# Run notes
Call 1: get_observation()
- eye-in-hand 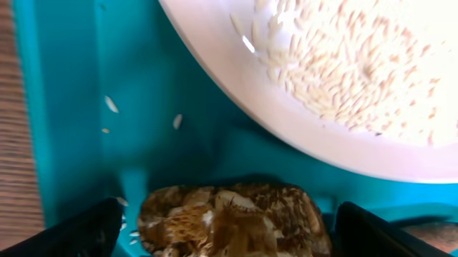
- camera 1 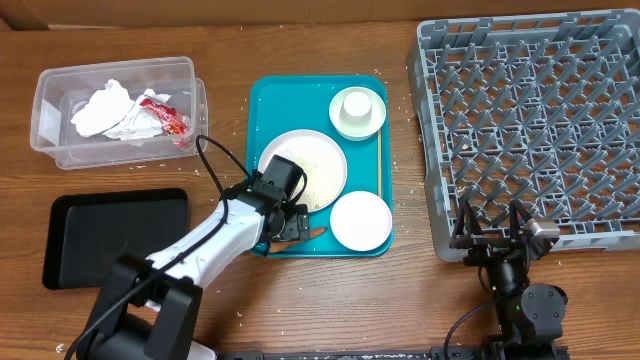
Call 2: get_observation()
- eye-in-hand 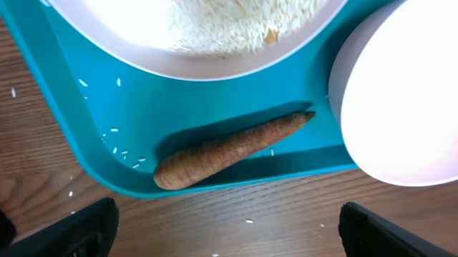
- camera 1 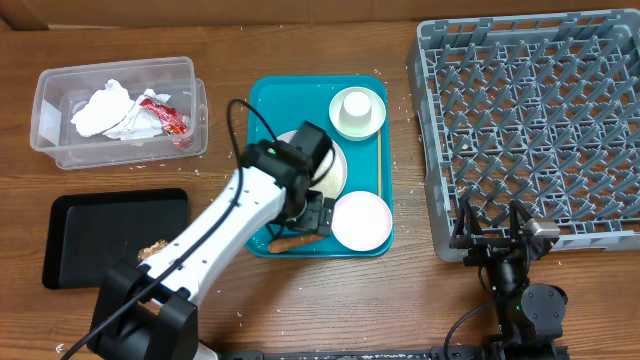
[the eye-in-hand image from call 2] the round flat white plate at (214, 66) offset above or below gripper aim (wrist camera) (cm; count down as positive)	-4.4
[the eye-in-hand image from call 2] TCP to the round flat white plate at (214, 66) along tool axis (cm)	7.8
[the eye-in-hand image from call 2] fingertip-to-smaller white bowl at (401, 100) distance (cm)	14.4
